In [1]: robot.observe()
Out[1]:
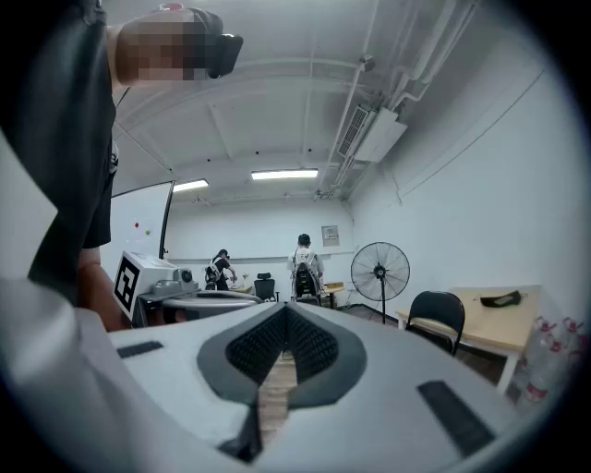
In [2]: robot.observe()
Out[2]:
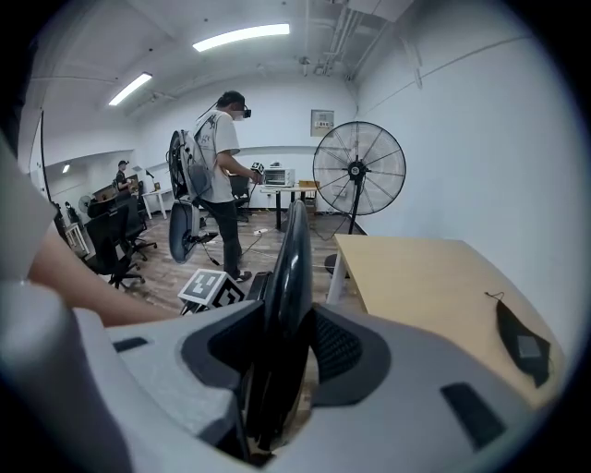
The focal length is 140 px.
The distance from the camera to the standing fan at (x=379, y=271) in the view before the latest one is 1.6 m.
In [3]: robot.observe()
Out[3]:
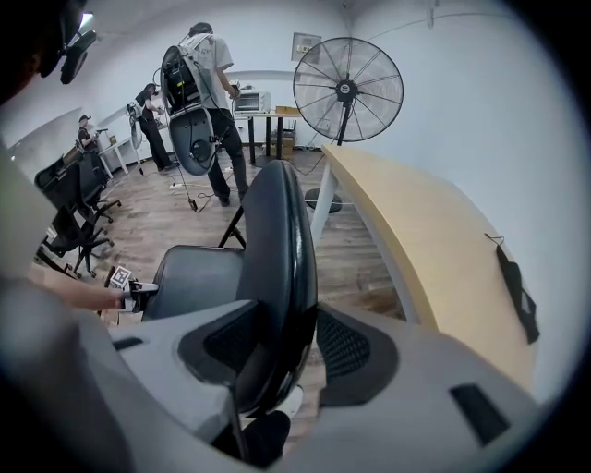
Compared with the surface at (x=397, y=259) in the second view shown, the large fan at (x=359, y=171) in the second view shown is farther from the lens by 0.5 m.
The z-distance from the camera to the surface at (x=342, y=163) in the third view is 0.3 m.
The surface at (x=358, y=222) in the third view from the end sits 3.5 m from the camera.
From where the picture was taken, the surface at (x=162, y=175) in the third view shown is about 1.8 m away.
